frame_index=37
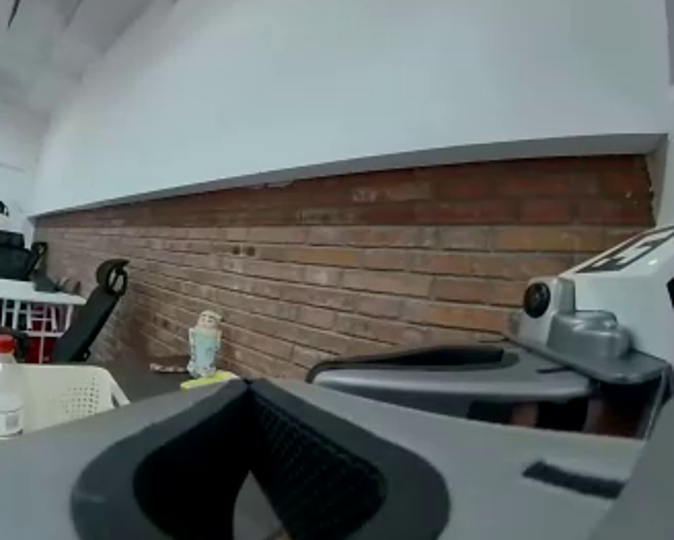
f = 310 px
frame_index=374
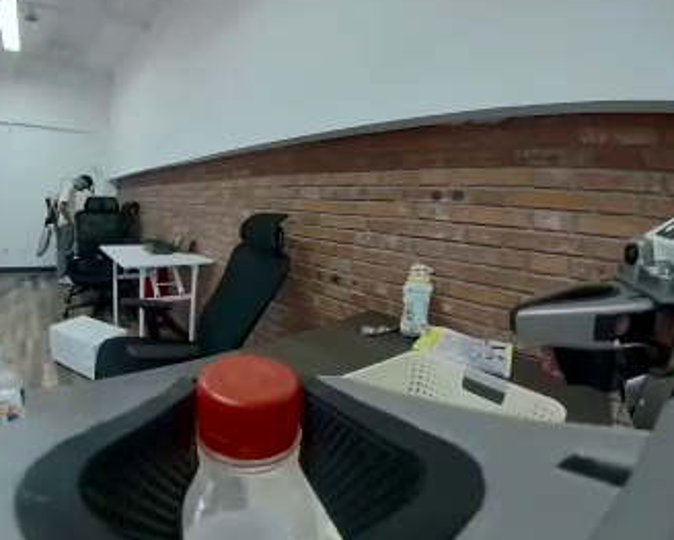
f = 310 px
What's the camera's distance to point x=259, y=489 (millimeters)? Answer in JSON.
{"answer_mm": 94}
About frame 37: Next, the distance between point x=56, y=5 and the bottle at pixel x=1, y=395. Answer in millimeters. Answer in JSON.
{"answer_mm": 3359}
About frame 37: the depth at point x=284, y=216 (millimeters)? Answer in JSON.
{"answer_mm": 987}
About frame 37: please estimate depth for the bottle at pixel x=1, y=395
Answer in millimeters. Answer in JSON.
{"answer_mm": 255}
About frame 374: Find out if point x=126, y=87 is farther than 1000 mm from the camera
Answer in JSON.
{"answer": true}
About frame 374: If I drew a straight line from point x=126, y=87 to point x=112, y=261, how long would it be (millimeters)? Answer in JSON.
{"answer_mm": 2370}
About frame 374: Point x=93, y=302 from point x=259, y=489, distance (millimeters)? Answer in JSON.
{"answer_mm": 3205}
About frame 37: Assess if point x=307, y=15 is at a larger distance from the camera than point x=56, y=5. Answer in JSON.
{"answer": false}
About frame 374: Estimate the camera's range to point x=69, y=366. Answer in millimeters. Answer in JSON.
{"answer_mm": 1491}
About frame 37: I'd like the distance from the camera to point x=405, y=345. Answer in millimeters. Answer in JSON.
{"answer_mm": 791}
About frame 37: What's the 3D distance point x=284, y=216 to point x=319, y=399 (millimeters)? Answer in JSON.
{"answer_mm": 926}
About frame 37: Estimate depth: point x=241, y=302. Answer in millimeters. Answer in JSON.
{"answer_mm": 1037}
